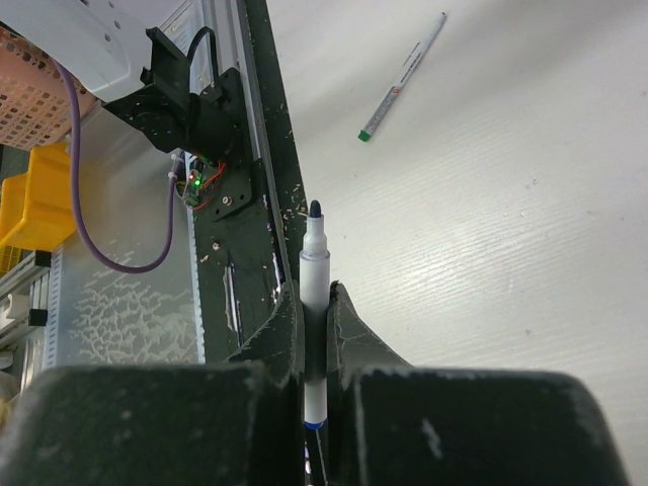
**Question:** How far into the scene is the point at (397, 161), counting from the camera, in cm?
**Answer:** ~34.5cm.

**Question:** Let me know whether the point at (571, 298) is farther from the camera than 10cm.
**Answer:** Yes.

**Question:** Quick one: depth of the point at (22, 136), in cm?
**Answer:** ~75.7cm.

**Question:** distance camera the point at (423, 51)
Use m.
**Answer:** ~0.348m.

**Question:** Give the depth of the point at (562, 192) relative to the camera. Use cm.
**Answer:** ~26.6cm.

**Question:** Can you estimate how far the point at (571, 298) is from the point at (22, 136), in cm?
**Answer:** ~93.1cm.

